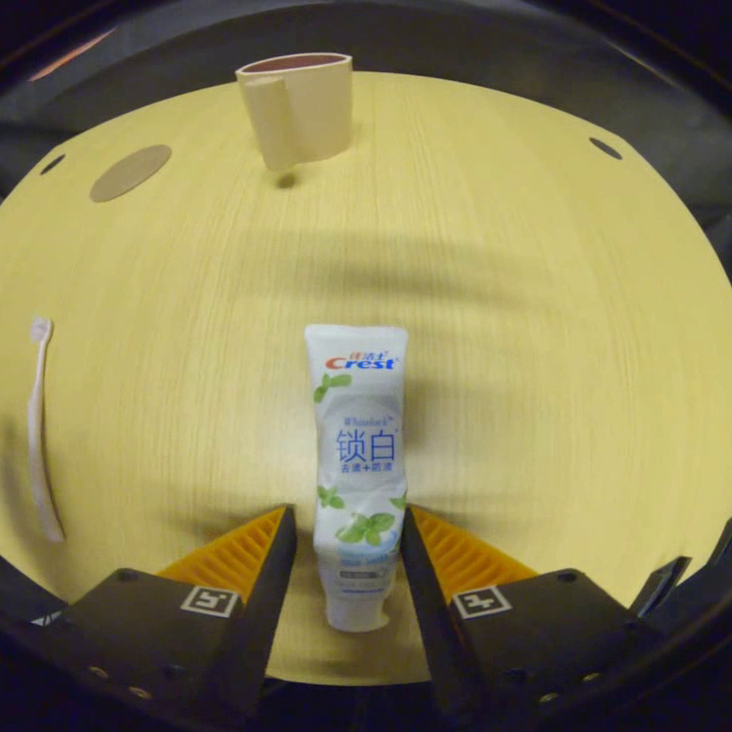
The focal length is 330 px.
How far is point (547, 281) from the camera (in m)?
0.16
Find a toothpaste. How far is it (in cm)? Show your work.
Location: (357, 468)
Edges: (317, 478), (405, 478)
Size in pixels = 405 - 317 = 88 px
True size ~ 3.2 cm
Depth = focal length * true size / size in pixels = 330 * 3.2 / 88 = 12.0 cm
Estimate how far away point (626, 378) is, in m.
0.15
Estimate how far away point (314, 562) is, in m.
0.13
